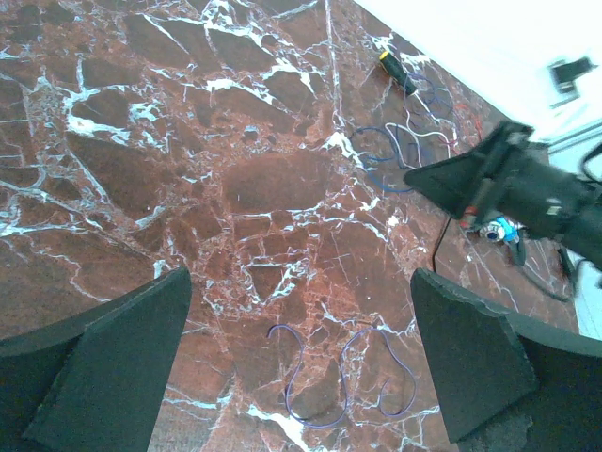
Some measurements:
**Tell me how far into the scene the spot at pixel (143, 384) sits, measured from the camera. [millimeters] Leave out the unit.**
105

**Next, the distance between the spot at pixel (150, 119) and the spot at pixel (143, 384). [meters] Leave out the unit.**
0.32

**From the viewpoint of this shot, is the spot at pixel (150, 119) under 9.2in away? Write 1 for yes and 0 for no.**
0

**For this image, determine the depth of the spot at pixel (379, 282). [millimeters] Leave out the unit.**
470

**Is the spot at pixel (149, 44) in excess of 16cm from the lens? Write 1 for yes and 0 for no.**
1

